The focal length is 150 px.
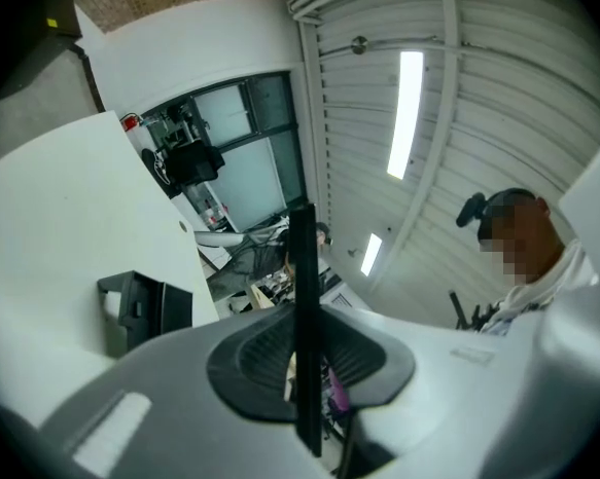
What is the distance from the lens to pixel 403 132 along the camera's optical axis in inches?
39.94

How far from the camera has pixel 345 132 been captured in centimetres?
192.8

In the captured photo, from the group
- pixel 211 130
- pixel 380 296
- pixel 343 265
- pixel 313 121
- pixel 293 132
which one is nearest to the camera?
pixel 211 130

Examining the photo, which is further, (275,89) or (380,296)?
(380,296)

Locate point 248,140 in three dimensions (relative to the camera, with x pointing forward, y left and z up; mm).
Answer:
(2002, 779, 1480)

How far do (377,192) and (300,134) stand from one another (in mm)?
1660

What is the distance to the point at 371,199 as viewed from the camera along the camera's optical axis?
2.27 m

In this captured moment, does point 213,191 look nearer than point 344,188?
Yes

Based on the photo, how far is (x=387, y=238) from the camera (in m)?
2.37

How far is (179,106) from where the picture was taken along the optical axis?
2728mm

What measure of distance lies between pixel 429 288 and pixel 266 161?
3.44m

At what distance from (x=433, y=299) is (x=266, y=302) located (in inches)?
103.50

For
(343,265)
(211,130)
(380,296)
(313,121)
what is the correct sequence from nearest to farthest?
(211,130) → (313,121) → (380,296) → (343,265)

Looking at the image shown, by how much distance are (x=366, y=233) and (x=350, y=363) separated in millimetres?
2971

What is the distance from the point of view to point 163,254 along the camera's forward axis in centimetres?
34.0

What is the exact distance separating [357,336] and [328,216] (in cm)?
369.9

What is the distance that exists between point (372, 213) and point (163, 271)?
2.64 meters

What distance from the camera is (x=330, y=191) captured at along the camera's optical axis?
3.06 meters

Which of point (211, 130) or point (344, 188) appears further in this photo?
point (344, 188)

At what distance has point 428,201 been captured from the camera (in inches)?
57.63

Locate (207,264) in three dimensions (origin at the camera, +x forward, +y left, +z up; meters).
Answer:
(2.656, 1.729, -0.489)

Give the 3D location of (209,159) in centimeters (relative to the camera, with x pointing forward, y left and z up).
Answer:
(159.1, 110.6, 95.5)

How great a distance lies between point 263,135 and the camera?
82.23 inches
